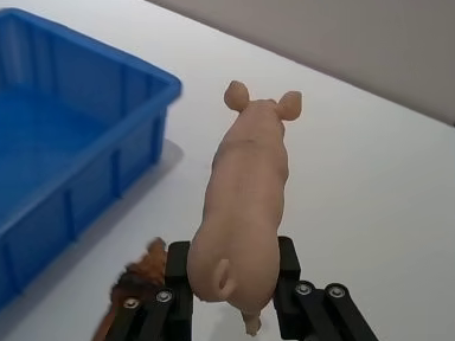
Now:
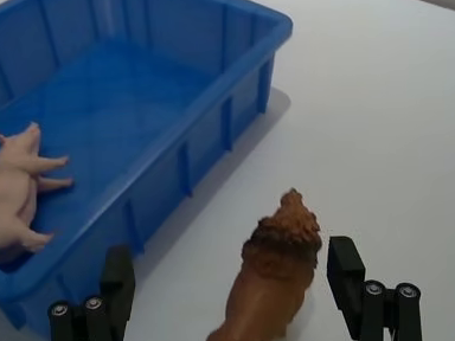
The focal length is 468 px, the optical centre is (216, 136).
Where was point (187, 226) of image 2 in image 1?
[70, 269]
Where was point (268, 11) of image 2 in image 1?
[161, 72]
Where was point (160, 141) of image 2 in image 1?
[42, 189]
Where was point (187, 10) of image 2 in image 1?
[90, 65]
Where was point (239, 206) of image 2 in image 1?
[122, 251]
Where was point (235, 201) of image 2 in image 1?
[118, 246]
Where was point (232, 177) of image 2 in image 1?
[119, 223]
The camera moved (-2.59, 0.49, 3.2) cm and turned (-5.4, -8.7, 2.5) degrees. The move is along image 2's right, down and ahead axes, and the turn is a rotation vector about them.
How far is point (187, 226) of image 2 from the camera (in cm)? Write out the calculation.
Match in image 1: (70, 269)
Lens distortion: small
With the camera's turn undone = (70, 269) rotated by (5.4, 8.7, -2.5) degrees = (152, 223)
Parallax in x = 152 - 187 = -35 px
Pixels from centre = 152 - 216 = -64 px
Depth = (focal length · move right - pixels from centre · move ahead) / parallax = (468 · (-2.59) - (-64) · 3.2) / (-35) = (-1212.12 - (-204.8)) / (-35) = -1007.32 / (-35) = 28.8 cm
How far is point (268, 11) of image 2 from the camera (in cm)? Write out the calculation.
Match in image 1: (161, 72)
Lens distortion: small
With the camera's turn undone = (161, 72) rotated by (5.4, 8.7, -2.5) degrees = (228, 28)
Parallax in x = 228 - 268 = -40 px
Pixels from centre = 228 - 216 = 12 px
Depth = (focal length · move right - pixels from centre · move ahead) / parallax = (468 · (-2.59) - 12 · 3.2) / (-40) = (-1212.12 - 38.4) / (-40) = -1250.52 / (-40) = 31.3 cm
